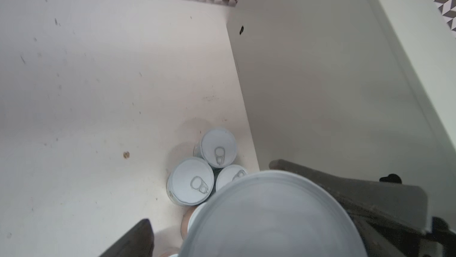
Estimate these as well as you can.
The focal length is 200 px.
Set the gripper width for the can lid at x=218, y=140: how wide is it in millimeters? Digits only.

70

